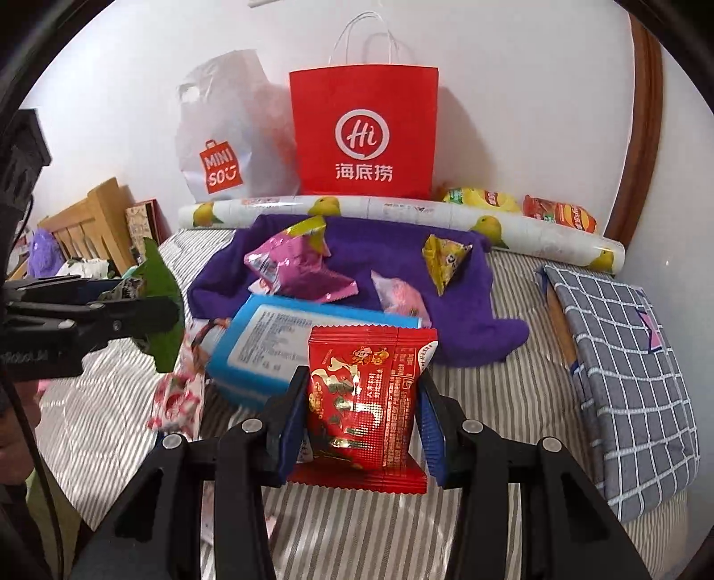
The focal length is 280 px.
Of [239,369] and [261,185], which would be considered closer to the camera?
[239,369]

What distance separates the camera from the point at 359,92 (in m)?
0.315

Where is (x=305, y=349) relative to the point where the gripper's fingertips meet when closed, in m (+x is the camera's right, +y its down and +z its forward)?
(-0.043, -0.003, 0.064)

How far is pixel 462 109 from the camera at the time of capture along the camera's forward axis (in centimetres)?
39.1

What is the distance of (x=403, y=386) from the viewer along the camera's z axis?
9.7cm

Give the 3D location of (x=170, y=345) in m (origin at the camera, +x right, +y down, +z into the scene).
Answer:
(-0.110, 0.024, 0.127)

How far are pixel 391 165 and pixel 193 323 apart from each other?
0.354 m

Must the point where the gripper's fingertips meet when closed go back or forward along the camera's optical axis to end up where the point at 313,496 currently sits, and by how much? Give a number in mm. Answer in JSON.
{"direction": "forward", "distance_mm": 34}

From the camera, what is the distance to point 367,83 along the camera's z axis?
0.996 ft

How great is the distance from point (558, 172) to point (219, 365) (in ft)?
2.130

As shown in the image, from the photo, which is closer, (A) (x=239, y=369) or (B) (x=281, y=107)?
(A) (x=239, y=369)

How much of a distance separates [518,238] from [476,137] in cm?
22.5

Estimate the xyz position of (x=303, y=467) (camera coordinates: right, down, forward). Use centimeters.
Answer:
(-2.4, 6.6, 9.5)

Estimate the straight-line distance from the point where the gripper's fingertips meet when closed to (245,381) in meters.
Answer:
0.102

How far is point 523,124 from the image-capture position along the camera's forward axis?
14.81 inches

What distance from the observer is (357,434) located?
0.090 metres

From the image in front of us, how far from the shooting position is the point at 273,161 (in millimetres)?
418

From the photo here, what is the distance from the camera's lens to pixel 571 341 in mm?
245

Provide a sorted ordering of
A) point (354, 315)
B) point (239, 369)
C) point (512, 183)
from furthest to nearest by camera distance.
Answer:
point (512, 183) > point (354, 315) > point (239, 369)

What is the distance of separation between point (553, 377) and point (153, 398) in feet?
1.364

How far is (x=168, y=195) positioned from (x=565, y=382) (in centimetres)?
97.1

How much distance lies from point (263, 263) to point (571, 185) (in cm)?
61.1

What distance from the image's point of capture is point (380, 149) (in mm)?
375

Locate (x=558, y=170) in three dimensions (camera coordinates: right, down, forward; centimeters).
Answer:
(40.6, -27.6, 41.3)

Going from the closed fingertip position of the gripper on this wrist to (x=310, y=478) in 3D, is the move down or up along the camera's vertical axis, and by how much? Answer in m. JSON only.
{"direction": "down", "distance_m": 0.034}

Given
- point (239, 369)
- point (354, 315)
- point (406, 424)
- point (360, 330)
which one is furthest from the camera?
point (354, 315)

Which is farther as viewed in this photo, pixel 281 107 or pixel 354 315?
pixel 281 107
